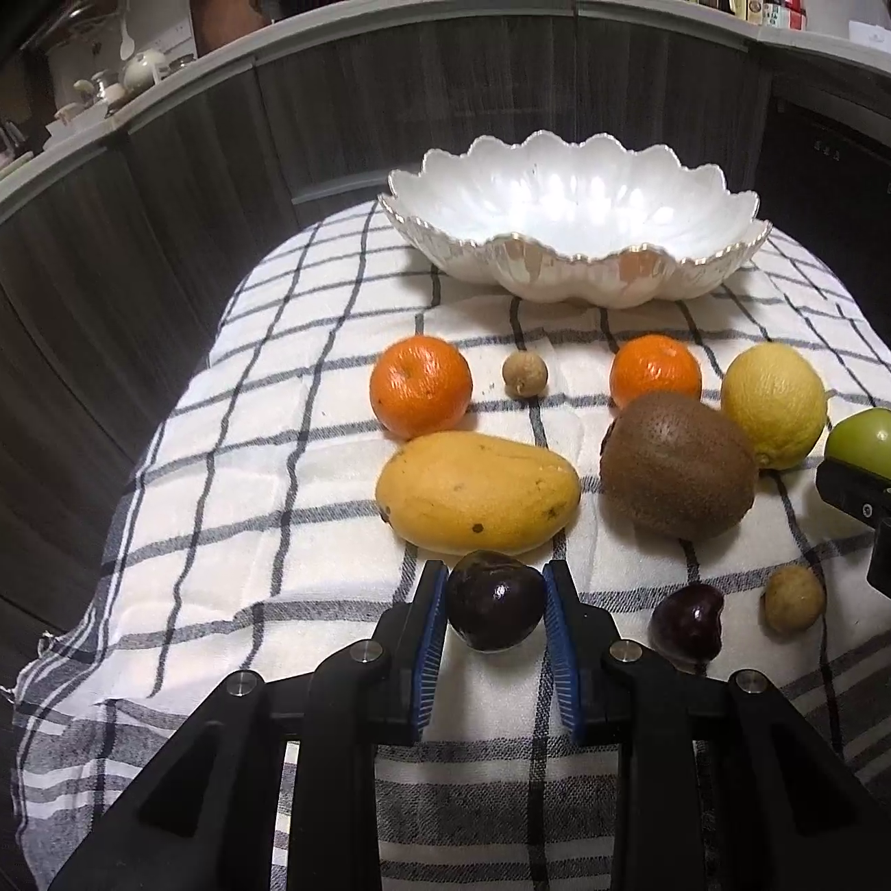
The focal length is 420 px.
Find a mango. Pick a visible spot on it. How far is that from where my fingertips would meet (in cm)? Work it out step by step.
Where the fingertips would meet: at (493, 574), depth ~ 13.1 cm
Mango: at (456, 490), depth ~ 14.0 cm
Forward = object depth - fingertip depth = 14.0 - 13.1 = 0.9 cm
Right of the fingertips ~ -1.3 cm
Down from the fingertips ~ -2.6 cm
Total distance = sqrt(forward**2 + right**2 + down**2) = sqrt(0.9**2 + (-1.3)**2 + (-2.6)**2) = 3.0 cm
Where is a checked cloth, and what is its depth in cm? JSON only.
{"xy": [250, 549], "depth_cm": 16.6}
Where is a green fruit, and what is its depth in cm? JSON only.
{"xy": [855, 441], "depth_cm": 12.1}
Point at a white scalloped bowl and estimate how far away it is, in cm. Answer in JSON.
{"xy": [596, 221], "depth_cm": 33.2}
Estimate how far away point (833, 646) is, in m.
0.122
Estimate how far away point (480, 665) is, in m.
0.136
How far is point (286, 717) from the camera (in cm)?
6.1
